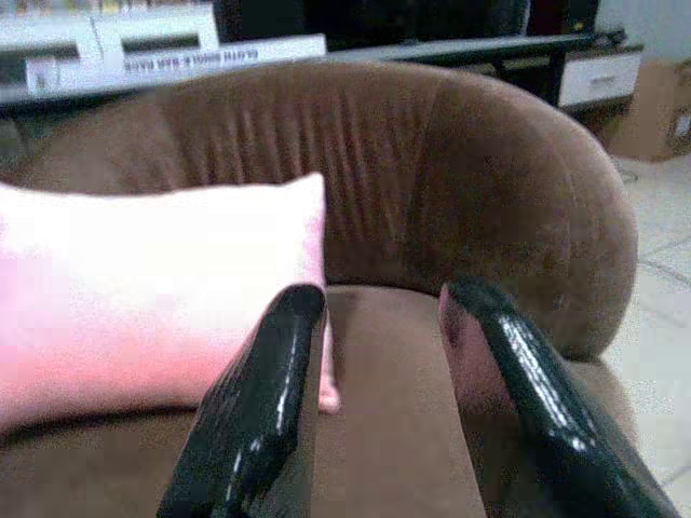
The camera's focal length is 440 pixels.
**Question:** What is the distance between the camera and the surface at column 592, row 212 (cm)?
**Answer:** 50.5

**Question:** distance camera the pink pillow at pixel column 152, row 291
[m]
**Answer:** 0.458

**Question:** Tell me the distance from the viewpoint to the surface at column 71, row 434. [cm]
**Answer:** 47.9

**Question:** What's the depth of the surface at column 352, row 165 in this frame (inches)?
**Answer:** 28.1

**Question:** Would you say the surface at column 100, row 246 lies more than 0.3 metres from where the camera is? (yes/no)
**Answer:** Yes

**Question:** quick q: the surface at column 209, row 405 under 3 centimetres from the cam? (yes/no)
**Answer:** No

